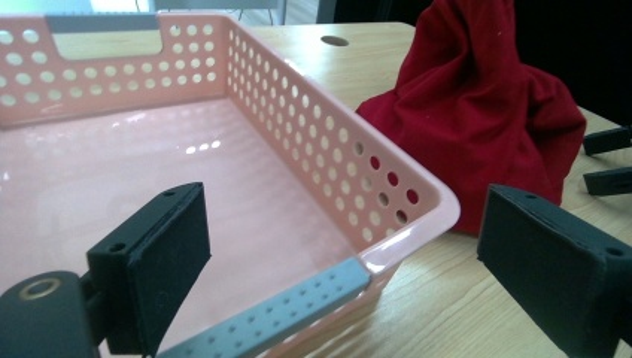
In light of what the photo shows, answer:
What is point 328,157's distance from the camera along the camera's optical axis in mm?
226

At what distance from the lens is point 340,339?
182 mm

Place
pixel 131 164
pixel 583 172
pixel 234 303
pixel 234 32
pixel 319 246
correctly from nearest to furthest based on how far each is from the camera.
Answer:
pixel 234 303 < pixel 319 246 < pixel 131 164 < pixel 234 32 < pixel 583 172

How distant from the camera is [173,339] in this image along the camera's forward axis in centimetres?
16.8

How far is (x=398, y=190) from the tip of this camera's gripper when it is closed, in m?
0.073

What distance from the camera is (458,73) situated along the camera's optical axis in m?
0.260

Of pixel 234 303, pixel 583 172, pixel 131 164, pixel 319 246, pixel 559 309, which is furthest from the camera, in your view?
pixel 583 172

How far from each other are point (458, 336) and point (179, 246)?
18.2 centimetres

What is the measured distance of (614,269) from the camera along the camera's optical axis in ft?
0.193

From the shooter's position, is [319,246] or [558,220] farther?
[319,246]

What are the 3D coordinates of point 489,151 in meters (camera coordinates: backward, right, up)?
(-0.219, 0.118, 0.019)

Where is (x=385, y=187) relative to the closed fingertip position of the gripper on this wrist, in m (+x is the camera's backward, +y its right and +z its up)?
(-0.072, 0.030, 0.003)

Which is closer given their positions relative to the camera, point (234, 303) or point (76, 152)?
point (234, 303)

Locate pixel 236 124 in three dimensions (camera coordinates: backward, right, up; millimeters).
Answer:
(-317, -78, 54)

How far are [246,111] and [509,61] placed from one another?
227 mm

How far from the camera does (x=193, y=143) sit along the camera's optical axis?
0.286m

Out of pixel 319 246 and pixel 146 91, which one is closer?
pixel 319 246

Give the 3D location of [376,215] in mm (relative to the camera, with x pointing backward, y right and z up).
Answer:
(-196, 37, -22)

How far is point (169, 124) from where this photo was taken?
0.988 ft

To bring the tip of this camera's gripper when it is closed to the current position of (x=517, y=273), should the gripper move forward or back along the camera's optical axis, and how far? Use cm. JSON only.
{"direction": "back", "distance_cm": 3.2}

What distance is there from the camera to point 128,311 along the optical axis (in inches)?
2.47

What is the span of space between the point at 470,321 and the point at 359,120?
143 mm

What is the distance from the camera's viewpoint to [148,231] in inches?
2.71

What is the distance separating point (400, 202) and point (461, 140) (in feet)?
0.253

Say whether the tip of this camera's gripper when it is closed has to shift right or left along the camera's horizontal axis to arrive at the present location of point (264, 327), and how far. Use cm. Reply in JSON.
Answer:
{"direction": "left", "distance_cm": 2.5}

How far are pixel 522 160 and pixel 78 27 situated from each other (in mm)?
357
